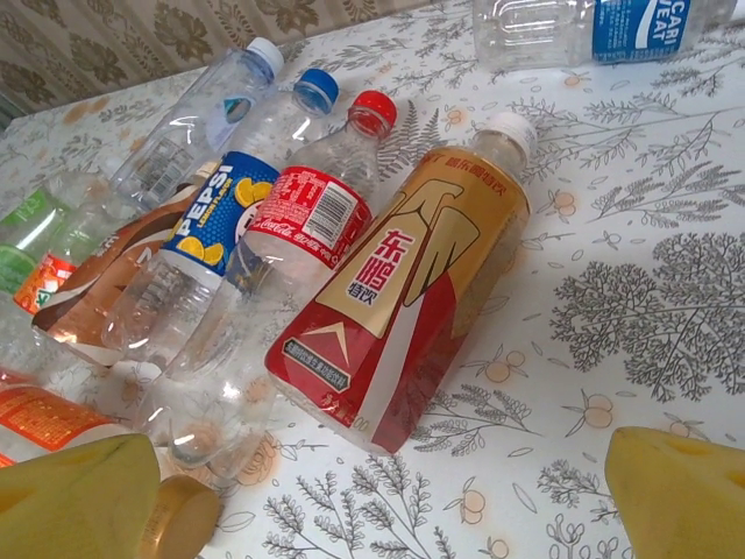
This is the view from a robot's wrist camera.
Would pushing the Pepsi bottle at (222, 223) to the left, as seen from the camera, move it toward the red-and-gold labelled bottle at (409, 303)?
no

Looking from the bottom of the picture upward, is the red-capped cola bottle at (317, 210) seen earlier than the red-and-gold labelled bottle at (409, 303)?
no

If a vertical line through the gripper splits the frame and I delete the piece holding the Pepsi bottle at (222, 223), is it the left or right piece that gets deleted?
left

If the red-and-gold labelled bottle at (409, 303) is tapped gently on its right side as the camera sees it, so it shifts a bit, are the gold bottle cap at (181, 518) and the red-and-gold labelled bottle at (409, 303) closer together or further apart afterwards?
closer together

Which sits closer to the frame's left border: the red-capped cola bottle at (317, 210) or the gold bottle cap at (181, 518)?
the gold bottle cap

